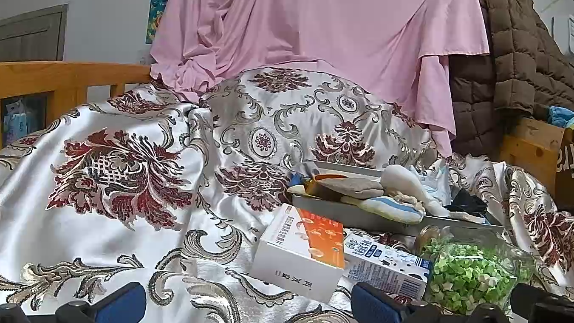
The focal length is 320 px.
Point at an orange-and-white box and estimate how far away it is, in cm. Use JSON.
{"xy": [300, 252], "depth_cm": 26.8}
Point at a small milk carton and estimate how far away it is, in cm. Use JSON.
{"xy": [394, 271], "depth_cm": 31.7}
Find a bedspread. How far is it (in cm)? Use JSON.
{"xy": [154, 188], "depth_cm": 30.7}
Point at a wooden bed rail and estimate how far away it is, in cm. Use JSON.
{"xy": [75, 75], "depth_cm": 53.8}
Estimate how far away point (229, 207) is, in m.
0.433
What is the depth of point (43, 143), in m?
0.279
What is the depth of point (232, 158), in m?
0.613
